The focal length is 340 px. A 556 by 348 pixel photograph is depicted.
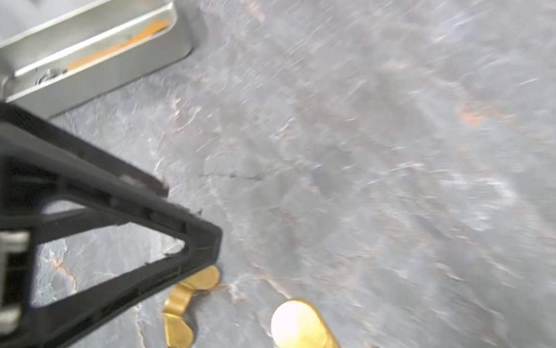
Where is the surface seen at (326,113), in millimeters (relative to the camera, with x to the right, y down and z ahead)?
(41, -45, 274)

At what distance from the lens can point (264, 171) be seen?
26.2 cm

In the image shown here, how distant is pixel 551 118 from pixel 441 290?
0.14 metres

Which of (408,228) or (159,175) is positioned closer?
(408,228)

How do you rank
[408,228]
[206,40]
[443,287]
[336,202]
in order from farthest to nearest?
[206,40], [336,202], [408,228], [443,287]

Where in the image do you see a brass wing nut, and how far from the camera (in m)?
[305, 330], 0.104 m

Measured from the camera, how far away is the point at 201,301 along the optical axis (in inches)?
8.79

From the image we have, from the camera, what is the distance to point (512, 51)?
0.836 ft

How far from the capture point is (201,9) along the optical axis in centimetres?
39.4

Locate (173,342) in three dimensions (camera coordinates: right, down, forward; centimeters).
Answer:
(-6.1, 9.4, 20.7)

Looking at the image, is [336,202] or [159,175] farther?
[159,175]

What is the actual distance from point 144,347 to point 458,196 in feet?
0.72

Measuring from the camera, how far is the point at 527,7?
0.27m

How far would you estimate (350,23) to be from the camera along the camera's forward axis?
1.051 ft

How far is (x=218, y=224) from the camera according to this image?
0.820 feet

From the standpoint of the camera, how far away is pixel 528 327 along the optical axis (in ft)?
0.53

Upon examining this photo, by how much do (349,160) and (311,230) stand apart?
0.06 metres

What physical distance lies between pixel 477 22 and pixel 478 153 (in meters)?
0.13
